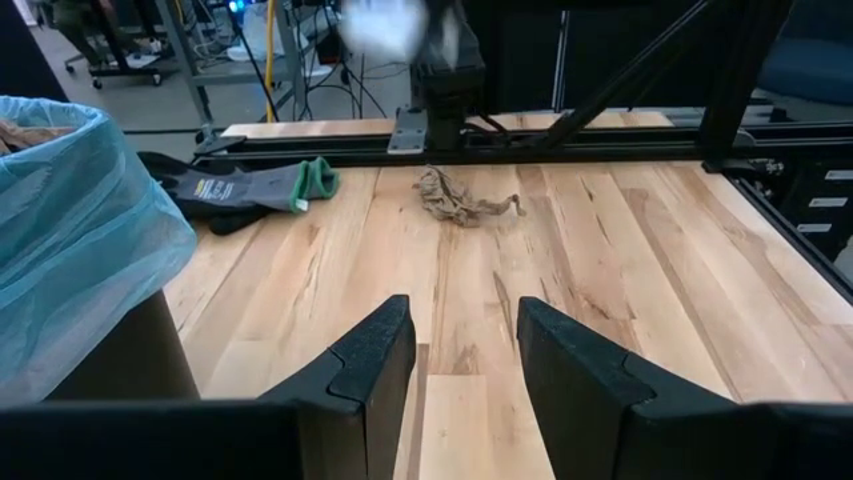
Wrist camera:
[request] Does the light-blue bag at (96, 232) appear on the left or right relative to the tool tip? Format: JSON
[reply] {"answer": "left"}
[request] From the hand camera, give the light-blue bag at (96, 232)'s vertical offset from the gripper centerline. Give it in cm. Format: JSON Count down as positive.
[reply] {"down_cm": -0.4}
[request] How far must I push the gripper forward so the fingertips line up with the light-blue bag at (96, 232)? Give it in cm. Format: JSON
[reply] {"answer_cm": 5.9}
